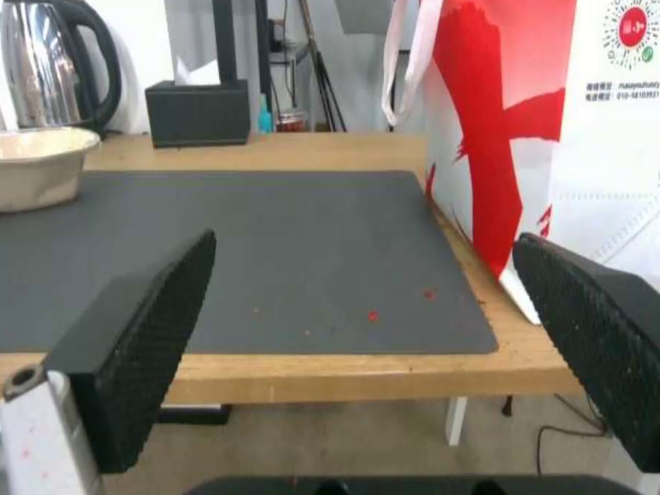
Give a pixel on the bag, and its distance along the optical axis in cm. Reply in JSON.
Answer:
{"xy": [568, 126], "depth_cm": 27.0}

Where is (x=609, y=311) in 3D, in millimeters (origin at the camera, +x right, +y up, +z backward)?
(63, -11, -77)

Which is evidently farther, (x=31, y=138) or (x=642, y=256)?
(x=31, y=138)

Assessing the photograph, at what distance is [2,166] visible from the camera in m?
0.460

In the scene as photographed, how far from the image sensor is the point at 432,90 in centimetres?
37.8

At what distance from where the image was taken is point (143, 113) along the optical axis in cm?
87.4

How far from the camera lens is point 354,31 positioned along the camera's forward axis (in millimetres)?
2052

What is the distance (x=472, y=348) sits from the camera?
0.295m

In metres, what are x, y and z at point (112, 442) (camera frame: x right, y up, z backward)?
(-0.043, -0.029, -0.071)

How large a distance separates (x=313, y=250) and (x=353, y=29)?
1926mm

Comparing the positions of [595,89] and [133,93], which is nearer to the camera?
[595,89]

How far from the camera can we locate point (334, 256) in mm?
415

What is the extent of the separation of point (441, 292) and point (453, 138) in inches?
4.65

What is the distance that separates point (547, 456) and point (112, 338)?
1476mm

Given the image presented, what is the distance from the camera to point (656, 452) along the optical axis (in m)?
0.070

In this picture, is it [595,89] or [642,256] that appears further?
[642,256]

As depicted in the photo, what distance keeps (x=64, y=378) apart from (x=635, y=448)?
0.116 metres

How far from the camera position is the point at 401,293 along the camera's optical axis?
1.168 ft
